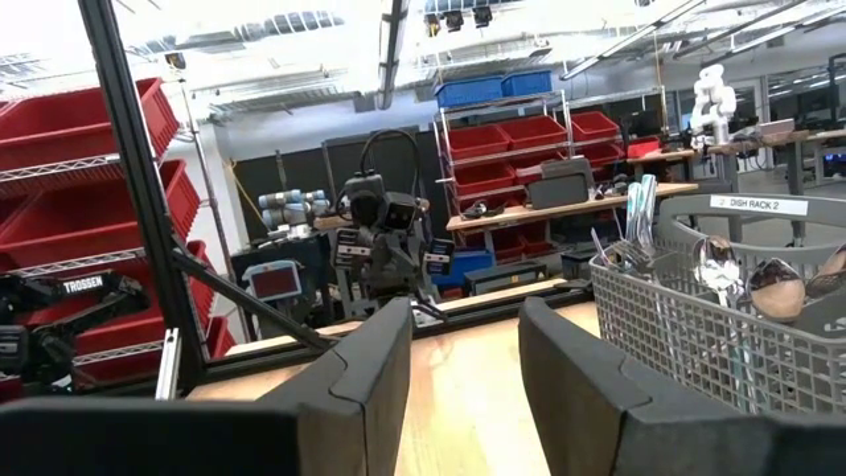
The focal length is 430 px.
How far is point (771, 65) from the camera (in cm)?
505.6
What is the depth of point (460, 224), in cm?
325.9
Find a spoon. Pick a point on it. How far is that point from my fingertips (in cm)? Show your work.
Where the fingertips would meet: at (466, 314), depth ≈ 10.9 cm
Spoon: at (773, 283), depth ≈ 30.3 cm
Forward = object depth - fingertip depth = 30.3 - 10.9 = 19.4 cm
Right of the fingertips ≈ 23.9 cm
Down from the fingertips ≈ 1.2 cm
Distance = √(forward² + right² + down²) = √(19.4² + 23.9² + 1.2²) = 30.8 cm
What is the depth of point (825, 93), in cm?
504.1
